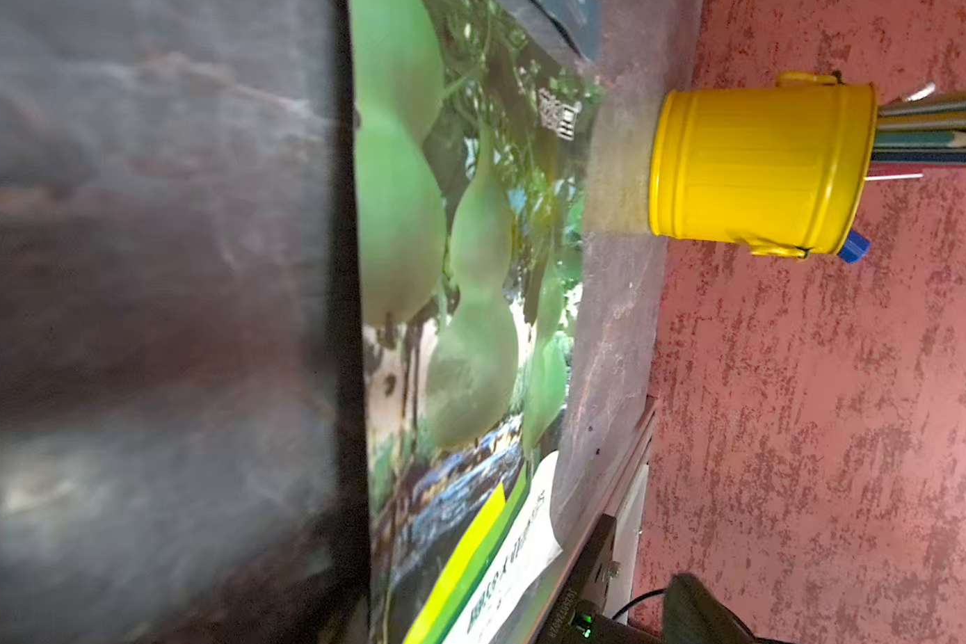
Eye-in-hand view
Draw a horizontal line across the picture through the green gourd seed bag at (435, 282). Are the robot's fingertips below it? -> Yep.
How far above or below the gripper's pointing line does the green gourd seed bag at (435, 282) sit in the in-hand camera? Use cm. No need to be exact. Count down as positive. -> -5
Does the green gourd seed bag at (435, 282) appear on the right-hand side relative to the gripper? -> Nope.
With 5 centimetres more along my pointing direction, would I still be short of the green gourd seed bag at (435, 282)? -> Nope.
